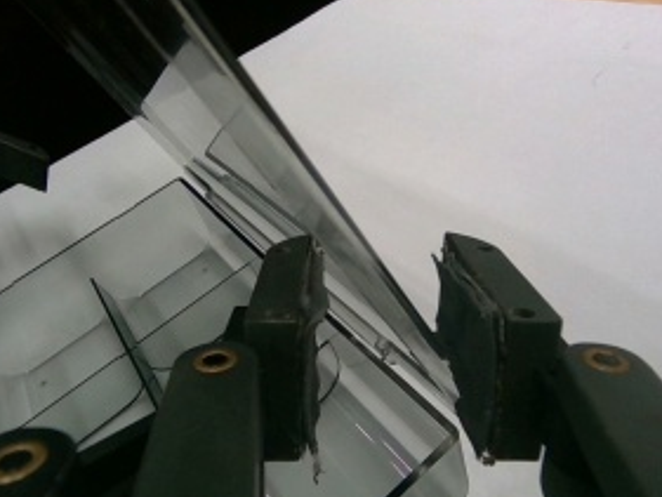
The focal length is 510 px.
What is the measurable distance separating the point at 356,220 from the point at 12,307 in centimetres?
16.0

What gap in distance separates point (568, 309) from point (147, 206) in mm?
185

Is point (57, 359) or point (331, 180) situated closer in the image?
point (57, 359)

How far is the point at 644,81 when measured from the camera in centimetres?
26.8

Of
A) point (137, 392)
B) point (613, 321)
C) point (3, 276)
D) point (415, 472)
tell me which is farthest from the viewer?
point (3, 276)

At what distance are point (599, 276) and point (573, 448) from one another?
0.147 m

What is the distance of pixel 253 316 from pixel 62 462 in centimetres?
3.0

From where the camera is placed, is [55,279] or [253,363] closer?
[253,363]

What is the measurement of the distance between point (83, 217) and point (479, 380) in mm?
321

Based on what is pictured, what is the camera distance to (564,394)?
2.58 inches

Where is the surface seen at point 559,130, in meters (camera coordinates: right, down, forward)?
(0.117, -0.060, 0.259)

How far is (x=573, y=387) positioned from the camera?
0.064 meters

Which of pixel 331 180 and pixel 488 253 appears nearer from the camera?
pixel 488 253

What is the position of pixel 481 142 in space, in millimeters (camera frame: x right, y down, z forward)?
(80, -56, 271)

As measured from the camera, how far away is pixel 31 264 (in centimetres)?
31.5

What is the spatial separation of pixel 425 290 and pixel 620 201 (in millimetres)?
92

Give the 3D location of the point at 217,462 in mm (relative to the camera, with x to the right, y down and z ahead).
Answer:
(-12, 22, 52)

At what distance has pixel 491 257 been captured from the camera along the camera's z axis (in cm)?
9.1

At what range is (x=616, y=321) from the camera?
0.177 metres

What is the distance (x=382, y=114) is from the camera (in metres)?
0.320

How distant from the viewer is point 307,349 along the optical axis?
0.077m

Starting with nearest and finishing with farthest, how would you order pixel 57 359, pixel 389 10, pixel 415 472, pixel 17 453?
pixel 17 453
pixel 415 472
pixel 57 359
pixel 389 10

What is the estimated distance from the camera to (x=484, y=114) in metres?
0.289
